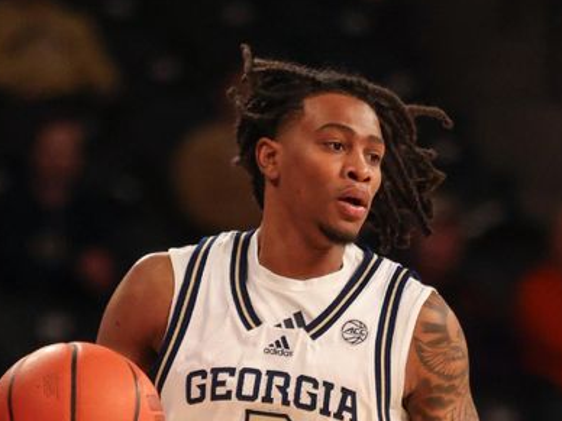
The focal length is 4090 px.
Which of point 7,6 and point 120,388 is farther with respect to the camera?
point 7,6

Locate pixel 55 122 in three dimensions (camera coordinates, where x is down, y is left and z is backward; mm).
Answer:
(-357, 911, -16562)

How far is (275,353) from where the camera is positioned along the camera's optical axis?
801 cm

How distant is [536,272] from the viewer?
54.6 feet

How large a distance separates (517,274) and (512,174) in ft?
6.32

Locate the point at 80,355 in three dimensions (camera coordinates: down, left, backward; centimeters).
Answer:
(28, 38, -781)

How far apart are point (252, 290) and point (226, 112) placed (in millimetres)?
8920

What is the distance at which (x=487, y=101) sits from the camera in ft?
65.3

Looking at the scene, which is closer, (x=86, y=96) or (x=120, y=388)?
(x=120, y=388)

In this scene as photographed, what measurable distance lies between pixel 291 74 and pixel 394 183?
1.25 ft

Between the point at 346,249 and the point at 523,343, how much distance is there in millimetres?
8045

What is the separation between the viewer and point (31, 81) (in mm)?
17056

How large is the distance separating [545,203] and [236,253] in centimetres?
1083

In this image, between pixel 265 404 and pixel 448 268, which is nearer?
pixel 265 404

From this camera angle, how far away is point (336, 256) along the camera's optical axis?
834 centimetres

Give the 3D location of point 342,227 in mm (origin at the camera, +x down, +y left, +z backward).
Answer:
(34, -121, -8058)

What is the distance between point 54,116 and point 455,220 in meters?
1.71

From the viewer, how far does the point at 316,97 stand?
833 centimetres

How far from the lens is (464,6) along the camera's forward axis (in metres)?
20.8

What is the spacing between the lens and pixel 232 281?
326 inches

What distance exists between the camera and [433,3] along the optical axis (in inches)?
821
